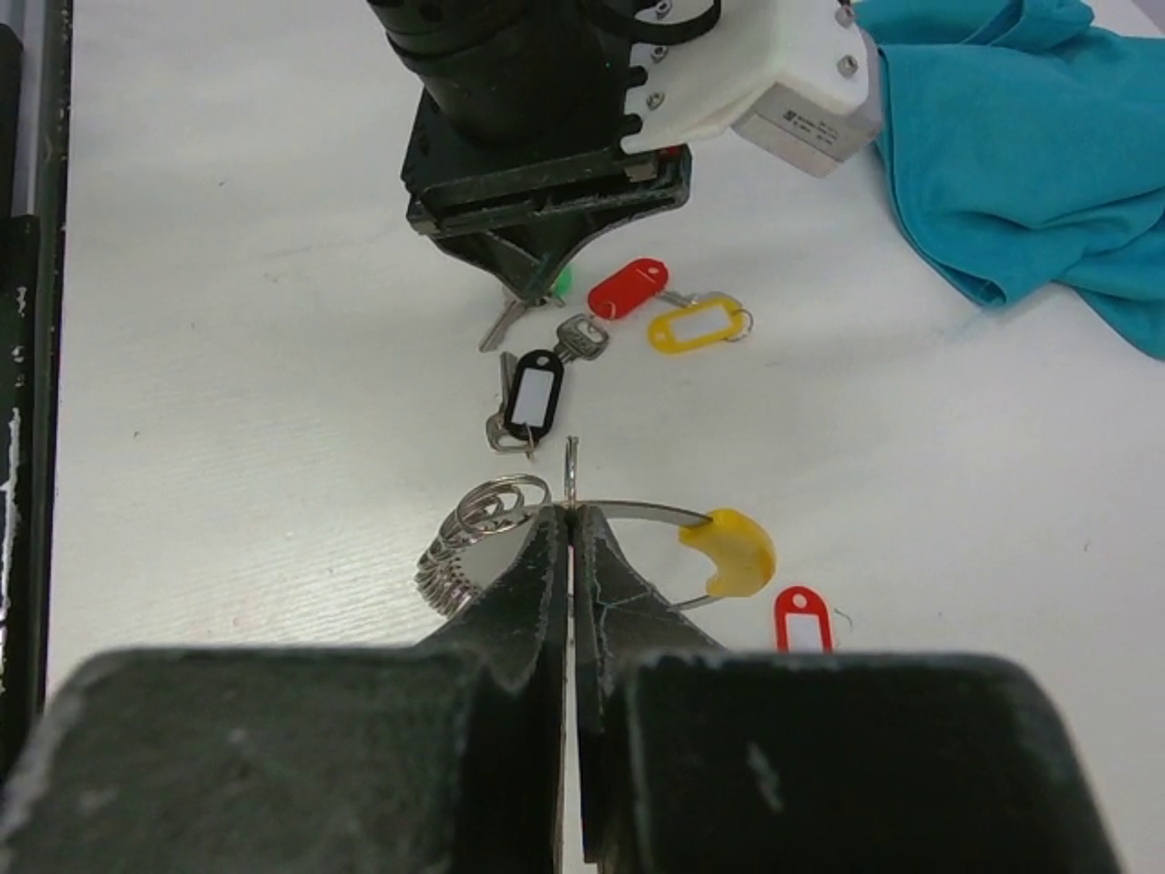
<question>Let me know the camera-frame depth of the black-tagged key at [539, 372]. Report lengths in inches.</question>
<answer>About 13.0 in.</answer>
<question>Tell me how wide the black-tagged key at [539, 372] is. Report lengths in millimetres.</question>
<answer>About 22 mm.</answer>
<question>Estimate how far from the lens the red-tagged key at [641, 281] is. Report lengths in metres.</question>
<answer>About 0.356 m.</answer>
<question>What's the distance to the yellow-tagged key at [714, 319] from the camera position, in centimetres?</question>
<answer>About 34.9 cm.</answer>
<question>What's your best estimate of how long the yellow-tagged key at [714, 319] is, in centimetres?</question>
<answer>About 5.1 cm.</answer>
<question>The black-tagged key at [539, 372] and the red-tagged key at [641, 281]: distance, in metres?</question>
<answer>About 0.074 m.</answer>
